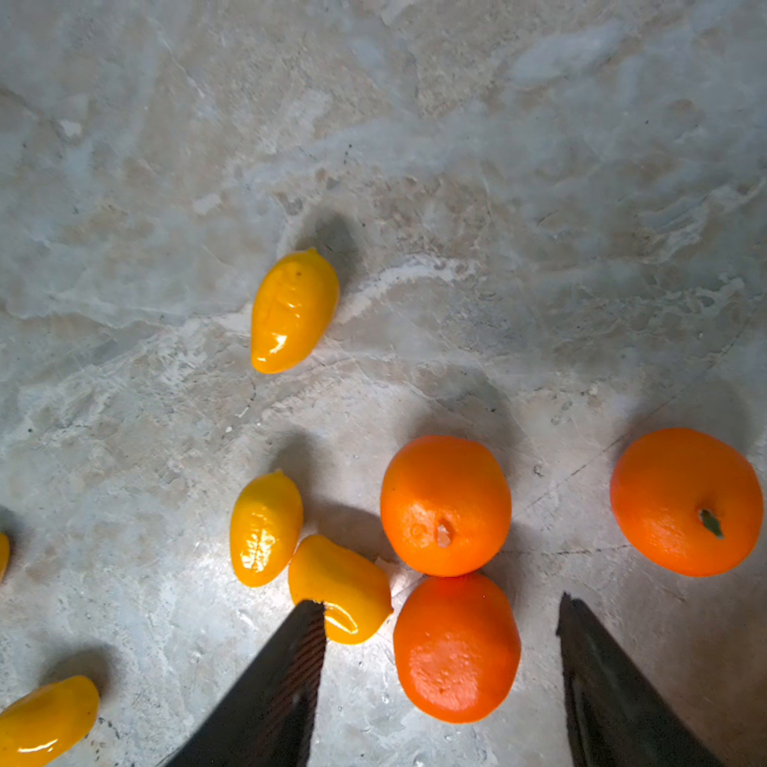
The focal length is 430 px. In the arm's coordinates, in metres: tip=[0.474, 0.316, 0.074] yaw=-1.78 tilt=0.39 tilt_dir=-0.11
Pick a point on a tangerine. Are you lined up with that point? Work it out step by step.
Tangerine: at (686, 488)
Where the gripper would land: (438, 549)
Offset right in the picture ≈ 0.073 m
Offset up in the picture ≈ 0.019 m
Picture right, in the arm's axes = (cos(yaw), sin(yaw)) = (cos(-1.78), sin(-1.78)) = (-0.208, -0.978)
Picture up, in the arm's axes = (-sin(yaw), cos(yaw)) = (0.978, -0.208)
Move = offset right * picture right + offset up * picture up = 0.073 * (-0.208, -0.978) + 0.019 * (0.978, -0.208) = (0.003, -0.075) m
Target = tip + move = (0.474, 0.316) + (0.003, -0.075) = (0.477, 0.241) m
Length of the move = sqrt(0.003^2 + (-0.075)^2) = 0.075 m
Lined up (within 0.02 m)? 0.075 >= 0.02, so no
